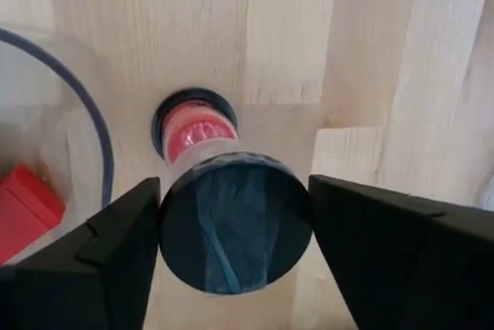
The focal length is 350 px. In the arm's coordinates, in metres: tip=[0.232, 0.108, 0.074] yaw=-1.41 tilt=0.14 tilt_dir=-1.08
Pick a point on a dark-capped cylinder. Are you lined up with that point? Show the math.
Dark-capped cylinder: at (235, 224)
Where the gripper would land: (239, 195)
Error right in the picture: about -0.004 m
Error up in the picture: about -0.001 m
Picture right, in the arm's axes = (cos(yaw), sin(yaw)) = (cos(-1.41), sin(-1.41)) = (0.160, -0.987)
Picture up, in the arm's axes = (-sin(yaw), cos(yaw)) = (0.987, 0.160)
Move = error right * picture right + error up * picture up = -0.004 * (0.160, -0.987) + (-0.001) * (0.987, 0.160) = (-0.002, 0.004) m
Target = tip + move = (0.232, 0.108) + (-0.002, 0.004) = (0.230, 0.112) m
Distance to move = sqrt((-0.002)^2 + 0.004^2) = 0.004 m
Lined up (within 0.02 m)? 0.004 < 0.02, so yes
